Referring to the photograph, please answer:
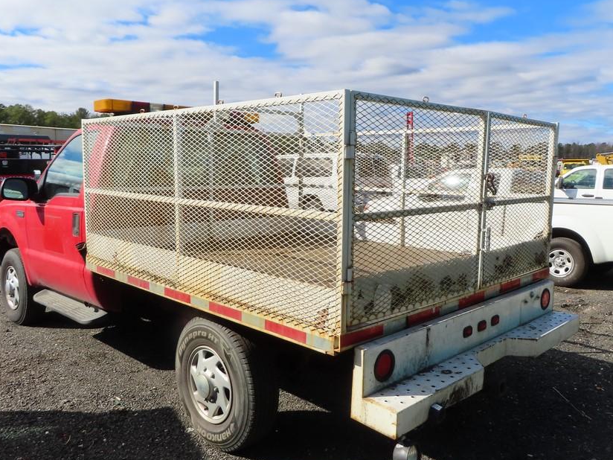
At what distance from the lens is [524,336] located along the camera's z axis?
3.53m

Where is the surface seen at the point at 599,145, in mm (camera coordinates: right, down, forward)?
(28323, -8173, 49494)

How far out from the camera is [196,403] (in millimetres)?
3485

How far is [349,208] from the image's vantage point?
244cm

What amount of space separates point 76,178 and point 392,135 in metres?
3.09

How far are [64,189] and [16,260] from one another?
1.30 metres

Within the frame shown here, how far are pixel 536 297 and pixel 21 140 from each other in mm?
31183

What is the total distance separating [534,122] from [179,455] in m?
3.33

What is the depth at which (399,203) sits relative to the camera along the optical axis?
3.44 metres

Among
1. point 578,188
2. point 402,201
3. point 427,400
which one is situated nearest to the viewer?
point 427,400

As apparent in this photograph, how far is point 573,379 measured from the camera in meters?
4.51

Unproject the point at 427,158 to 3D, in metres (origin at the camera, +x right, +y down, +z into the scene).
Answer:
(0.75, -0.44, 3.22)

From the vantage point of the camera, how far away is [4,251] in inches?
245

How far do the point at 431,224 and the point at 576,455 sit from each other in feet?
5.88

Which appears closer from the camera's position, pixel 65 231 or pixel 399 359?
pixel 399 359

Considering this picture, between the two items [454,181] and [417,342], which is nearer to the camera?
[417,342]

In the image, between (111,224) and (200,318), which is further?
(111,224)

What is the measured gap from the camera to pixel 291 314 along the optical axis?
276 centimetres

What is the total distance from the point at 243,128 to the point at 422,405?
177cm

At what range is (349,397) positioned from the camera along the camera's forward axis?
13.7 feet

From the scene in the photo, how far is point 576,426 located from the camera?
3.70 meters

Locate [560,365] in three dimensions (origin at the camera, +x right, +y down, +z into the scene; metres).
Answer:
(2.38, 1.27, 4.80)

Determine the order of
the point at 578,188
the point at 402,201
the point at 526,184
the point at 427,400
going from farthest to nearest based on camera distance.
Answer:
the point at 578,188, the point at 526,184, the point at 402,201, the point at 427,400
